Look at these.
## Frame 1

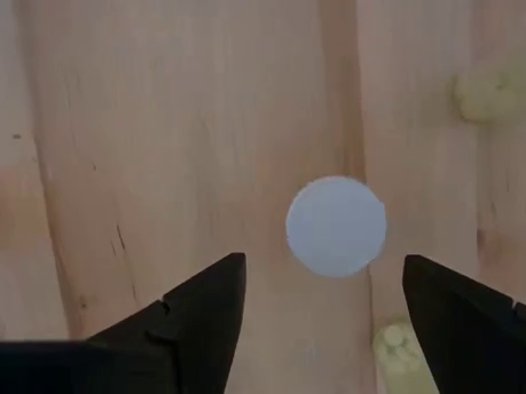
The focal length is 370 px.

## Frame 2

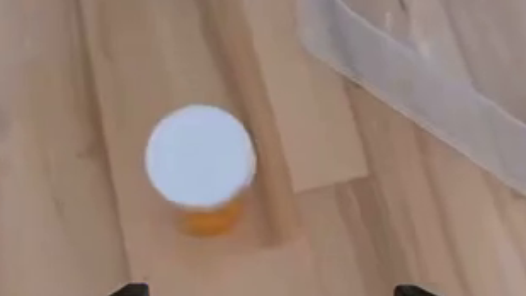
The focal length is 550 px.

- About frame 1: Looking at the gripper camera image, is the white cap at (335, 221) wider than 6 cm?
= Nope.
